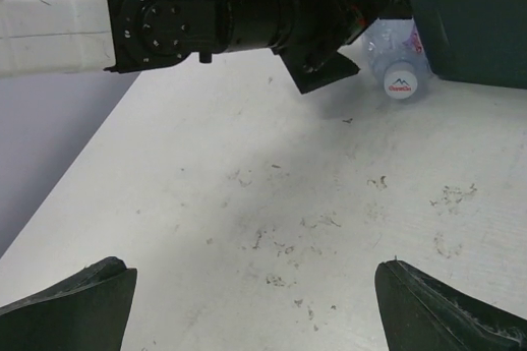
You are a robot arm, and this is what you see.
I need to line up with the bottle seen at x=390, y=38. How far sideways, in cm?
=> 14.4 cm right
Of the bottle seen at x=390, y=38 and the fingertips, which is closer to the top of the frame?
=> the bottle seen at x=390, y=38
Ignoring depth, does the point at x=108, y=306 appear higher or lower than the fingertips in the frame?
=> lower
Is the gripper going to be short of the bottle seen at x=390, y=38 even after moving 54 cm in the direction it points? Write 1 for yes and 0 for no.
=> 0
